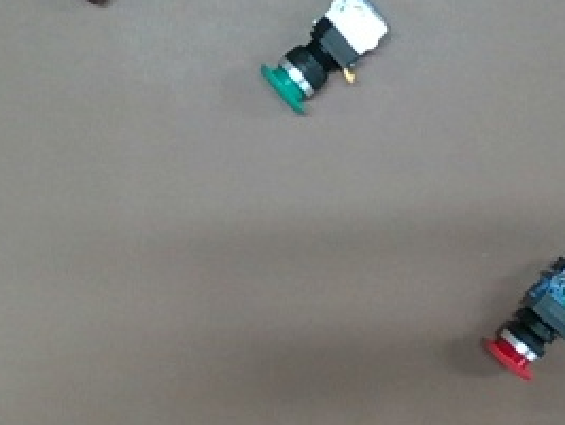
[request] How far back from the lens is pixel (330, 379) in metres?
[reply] about 0.560 m
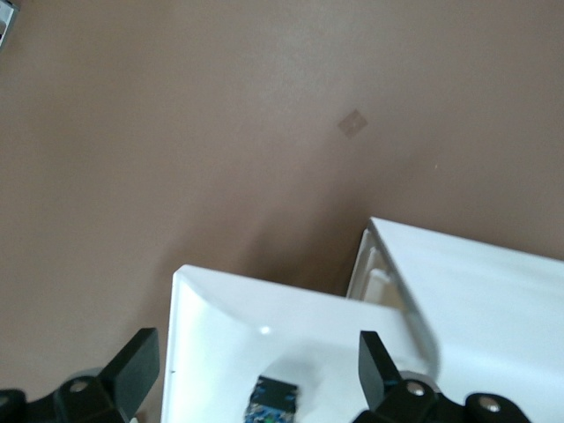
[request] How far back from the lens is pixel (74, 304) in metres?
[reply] about 0.515 m
